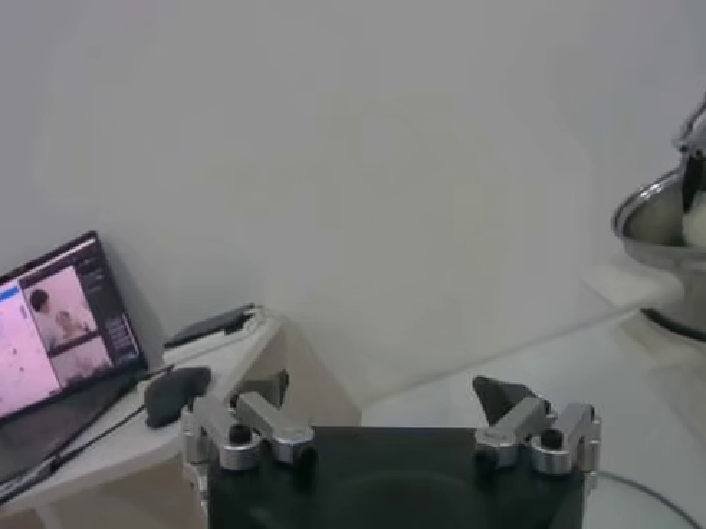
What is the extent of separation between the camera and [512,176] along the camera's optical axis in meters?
0.672

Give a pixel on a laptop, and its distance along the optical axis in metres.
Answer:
(39, 337), 0.858 metres

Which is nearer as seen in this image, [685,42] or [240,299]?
[685,42]

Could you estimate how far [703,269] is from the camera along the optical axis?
303mm

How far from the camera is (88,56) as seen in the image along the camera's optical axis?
2.454ft

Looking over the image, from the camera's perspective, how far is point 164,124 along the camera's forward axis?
75.1 cm

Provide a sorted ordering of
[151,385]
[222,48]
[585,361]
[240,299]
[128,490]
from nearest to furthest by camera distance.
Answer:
1. [151,385]
2. [585,361]
3. [222,48]
4. [240,299]
5. [128,490]

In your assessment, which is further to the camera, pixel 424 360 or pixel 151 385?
pixel 424 360

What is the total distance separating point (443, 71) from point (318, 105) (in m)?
0.186

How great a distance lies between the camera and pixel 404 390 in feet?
2.563

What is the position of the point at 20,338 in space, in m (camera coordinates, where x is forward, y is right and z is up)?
(0.869, -0.605, -0.135)

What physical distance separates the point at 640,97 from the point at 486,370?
0.436 m

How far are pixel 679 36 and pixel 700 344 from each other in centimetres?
46.3

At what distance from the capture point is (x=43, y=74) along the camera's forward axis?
769 mm

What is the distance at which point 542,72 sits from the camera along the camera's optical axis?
63.1cm

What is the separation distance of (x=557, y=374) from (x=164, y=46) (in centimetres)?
74.4

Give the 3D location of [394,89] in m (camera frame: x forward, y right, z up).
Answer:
(0.673, 0.060, 0.248)

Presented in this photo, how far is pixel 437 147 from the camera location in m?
0.682
